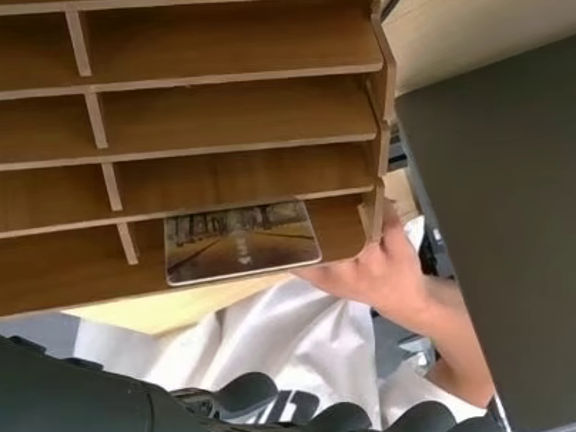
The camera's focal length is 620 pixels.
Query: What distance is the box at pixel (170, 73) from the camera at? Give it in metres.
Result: 0.209
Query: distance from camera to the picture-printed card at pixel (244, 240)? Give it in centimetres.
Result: 22.9
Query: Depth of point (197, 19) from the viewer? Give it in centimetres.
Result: 22.2
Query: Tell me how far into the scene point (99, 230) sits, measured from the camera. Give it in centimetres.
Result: 26.8
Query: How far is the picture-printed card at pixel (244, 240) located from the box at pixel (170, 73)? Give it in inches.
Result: 2.5
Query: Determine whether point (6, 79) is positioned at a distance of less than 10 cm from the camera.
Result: No.
